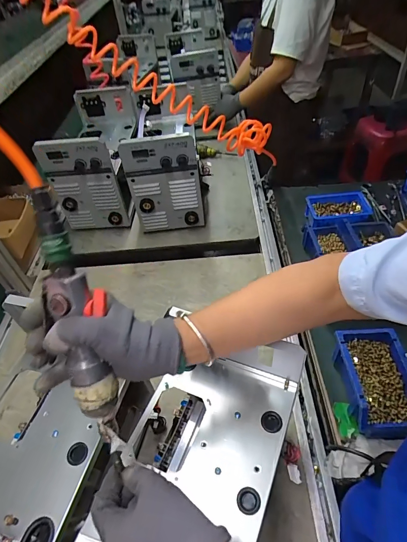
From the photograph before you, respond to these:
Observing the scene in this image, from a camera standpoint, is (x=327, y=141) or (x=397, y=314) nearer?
(x=397, y=314)

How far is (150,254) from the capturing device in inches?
37.20

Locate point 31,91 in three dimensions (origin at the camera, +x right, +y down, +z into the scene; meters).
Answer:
(-0.539, -0.564, 1.045)

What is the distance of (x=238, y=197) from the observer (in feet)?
3.611

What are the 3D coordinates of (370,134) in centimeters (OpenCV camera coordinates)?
(99.0, -80.9, 197.7)

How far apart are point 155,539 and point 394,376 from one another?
1.469ft

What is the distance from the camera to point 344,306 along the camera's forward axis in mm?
345

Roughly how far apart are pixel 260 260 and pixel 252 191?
34.5 cm

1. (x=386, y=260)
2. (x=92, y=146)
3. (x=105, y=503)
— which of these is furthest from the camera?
(x=92, y=146)

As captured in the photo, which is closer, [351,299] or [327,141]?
[351,299]

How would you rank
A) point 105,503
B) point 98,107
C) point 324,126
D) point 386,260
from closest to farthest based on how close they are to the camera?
1. point 386,260
2. point 105,503
3. point 98,107
4. point 324,126

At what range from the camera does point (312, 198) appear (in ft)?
2.972

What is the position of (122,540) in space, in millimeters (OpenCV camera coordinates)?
(-71, 236, 292)

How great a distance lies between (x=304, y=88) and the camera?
134.0 cm

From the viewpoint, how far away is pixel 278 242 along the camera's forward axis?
89.6 centimetres

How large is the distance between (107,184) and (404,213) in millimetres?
807

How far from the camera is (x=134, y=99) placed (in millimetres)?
1075

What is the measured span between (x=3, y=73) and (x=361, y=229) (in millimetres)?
1044

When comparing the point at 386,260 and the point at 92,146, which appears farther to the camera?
the point at 92,146

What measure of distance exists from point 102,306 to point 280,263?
63.8cm

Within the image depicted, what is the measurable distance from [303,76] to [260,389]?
4.043 feet

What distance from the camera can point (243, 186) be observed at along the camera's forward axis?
45.36 inches

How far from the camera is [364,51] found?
1.960 meters
